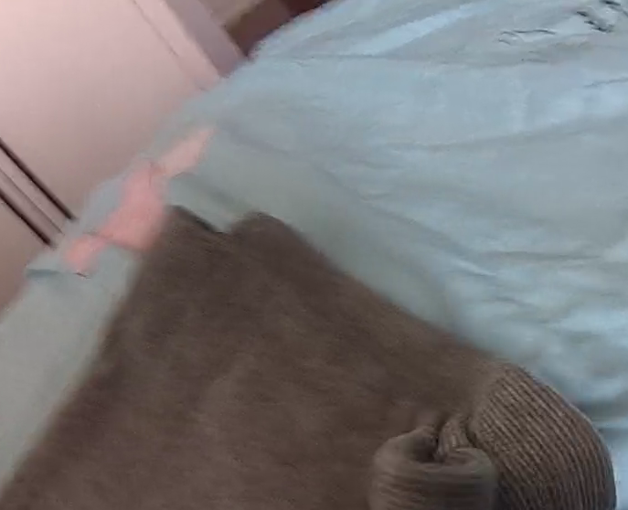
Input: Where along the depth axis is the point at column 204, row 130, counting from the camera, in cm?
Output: It's roughly 42.0 cm from the lens.
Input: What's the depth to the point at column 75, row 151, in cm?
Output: Around 123.7 cm.
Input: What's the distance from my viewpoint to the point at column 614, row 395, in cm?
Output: Approximately 15.8 cm.
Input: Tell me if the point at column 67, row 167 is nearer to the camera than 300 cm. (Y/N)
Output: Y
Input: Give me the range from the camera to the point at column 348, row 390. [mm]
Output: It's roughly 195 mm from the lens.
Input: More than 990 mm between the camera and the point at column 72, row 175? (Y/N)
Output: Y
